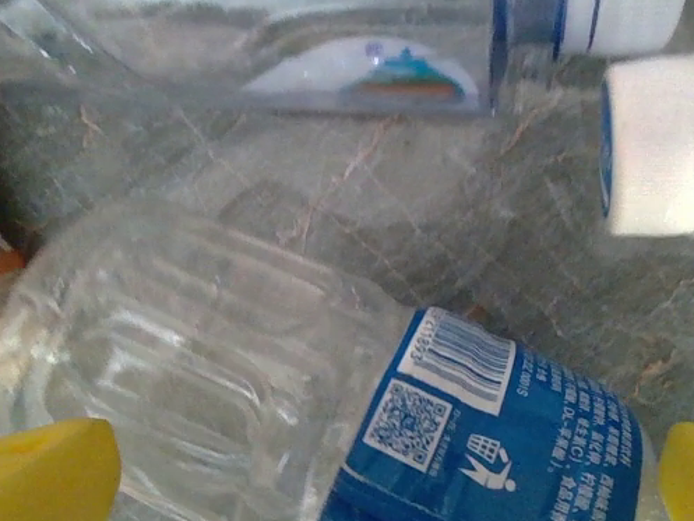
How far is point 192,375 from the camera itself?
0.535 ft

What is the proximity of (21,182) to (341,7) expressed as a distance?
5.40 inches

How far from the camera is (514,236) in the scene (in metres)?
0.131

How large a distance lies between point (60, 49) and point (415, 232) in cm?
8.7

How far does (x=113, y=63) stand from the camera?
111 mm

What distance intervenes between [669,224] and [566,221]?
0.044 meters

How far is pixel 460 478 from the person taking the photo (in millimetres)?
82

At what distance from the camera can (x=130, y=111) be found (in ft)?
0.526

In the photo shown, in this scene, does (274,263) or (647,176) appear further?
(274,263)

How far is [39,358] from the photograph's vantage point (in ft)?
0.553

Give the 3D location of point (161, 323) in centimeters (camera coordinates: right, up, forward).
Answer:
(-5.4, -1.8, 16.5)

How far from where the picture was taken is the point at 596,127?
0.120 metres

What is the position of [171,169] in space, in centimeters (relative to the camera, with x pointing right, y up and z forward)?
(-5.0, 2.6, 16.0)

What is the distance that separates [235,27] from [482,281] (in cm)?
8.1

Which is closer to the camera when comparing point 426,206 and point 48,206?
point 426,206

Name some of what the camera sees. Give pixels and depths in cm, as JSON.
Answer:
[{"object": "blue-labelled bottle", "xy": [256, 372], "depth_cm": 15.8}]

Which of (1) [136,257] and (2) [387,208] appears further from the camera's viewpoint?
(1) [136,257]

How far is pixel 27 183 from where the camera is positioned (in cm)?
17.8
